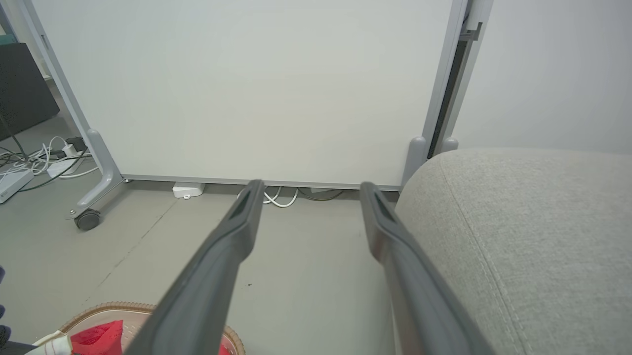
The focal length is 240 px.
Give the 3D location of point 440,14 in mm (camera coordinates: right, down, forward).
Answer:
(254, -325, 471)

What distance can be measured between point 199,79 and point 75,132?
133.8 centimetres

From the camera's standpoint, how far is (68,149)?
3.397 feet

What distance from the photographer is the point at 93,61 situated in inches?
23.37

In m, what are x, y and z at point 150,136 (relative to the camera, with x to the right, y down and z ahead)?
(-0.484, -0.119, 0.707)

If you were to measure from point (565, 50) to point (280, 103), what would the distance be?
0.64 meters

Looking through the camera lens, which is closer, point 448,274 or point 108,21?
point 448,274

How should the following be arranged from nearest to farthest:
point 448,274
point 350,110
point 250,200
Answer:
point 250,200
point 448,274
point 350,110

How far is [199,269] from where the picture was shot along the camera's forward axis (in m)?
0.07

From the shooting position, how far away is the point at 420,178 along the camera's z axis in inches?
14.47

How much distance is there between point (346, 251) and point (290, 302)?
19.0cm

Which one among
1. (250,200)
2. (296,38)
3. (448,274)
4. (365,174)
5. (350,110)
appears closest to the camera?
(250,200)

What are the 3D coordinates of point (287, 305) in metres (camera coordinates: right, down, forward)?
(-0.058, 0.277, 0.512)

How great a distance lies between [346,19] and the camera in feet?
1.62

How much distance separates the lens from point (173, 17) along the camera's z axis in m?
0.52

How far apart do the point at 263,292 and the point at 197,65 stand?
0.56m

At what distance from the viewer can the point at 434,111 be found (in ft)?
1.92

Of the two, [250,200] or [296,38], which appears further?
[296,38]

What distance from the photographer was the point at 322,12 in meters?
0.49

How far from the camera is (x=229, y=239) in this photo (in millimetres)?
74

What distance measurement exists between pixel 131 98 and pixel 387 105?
680mm

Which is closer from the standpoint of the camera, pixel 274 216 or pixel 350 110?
pixel 350 110

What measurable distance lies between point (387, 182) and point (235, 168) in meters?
0.46
